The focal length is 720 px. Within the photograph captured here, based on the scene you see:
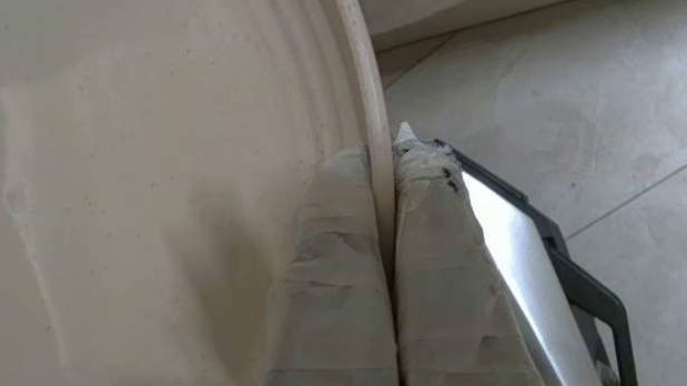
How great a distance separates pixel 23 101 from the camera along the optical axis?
191 mm

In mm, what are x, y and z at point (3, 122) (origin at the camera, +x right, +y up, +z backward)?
(-94, 19, -193)

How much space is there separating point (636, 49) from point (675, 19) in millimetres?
59

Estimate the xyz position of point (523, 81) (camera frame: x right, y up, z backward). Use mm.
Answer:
(255, 158, -1019)

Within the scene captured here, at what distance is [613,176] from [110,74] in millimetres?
906

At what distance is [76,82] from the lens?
0.611 feet

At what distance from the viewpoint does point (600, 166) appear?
986 mm

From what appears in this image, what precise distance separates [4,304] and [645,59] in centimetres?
93.0

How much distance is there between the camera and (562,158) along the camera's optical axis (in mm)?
1006

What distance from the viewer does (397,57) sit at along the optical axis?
3.548ft

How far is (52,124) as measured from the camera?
0.625 ft

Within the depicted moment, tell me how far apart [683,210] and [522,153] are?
0.223 metres

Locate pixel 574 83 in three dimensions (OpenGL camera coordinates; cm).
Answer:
(31.9, 15.1, -99.3)

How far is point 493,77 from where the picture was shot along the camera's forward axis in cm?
103.5

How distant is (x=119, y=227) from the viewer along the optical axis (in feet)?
0.620

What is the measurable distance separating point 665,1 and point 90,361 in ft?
3.091

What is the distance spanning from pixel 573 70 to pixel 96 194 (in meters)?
0.905

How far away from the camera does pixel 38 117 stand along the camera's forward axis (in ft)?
0.627
